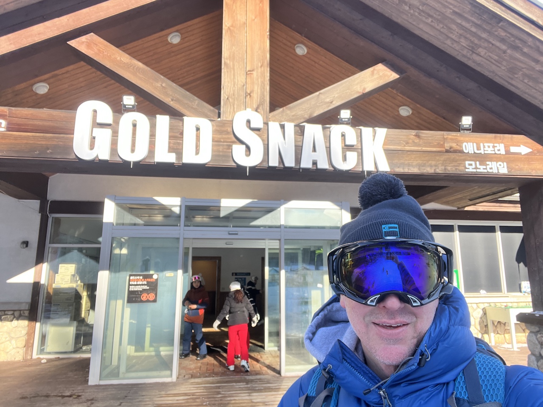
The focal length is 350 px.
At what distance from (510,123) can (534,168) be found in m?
0.63

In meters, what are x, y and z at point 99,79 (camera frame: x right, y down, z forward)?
(-2.76, -2.00, 5.56)

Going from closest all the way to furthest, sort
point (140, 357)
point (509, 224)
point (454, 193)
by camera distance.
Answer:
1. point (140, 357)
2. point (454, 193)
3. point (509, 224)

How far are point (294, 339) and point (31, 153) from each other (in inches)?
182

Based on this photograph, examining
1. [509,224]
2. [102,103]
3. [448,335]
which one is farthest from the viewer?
[509,224]

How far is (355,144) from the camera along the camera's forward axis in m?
3.84

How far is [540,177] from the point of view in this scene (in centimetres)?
399

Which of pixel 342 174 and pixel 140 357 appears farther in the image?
pixel 140 357

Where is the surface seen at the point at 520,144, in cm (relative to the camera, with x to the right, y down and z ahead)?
(292, -69, 406)

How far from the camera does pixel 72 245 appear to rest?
23.0ft

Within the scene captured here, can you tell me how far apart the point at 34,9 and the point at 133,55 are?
1770 mm

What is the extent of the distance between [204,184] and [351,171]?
3.86 metres

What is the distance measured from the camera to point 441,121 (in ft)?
19.0

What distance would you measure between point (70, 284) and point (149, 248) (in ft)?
8.03

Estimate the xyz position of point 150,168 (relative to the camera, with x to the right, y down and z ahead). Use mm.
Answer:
(-1282, -367, 3680)

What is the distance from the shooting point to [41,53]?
3.79 metres

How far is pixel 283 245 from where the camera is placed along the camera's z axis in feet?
19.6

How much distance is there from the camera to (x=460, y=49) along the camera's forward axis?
12.4ft

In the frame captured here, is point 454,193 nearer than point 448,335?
No

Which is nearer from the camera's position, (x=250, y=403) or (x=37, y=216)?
(x=250, y=403)

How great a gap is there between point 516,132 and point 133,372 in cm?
633

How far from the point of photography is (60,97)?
18.3ft

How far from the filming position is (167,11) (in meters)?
4.29
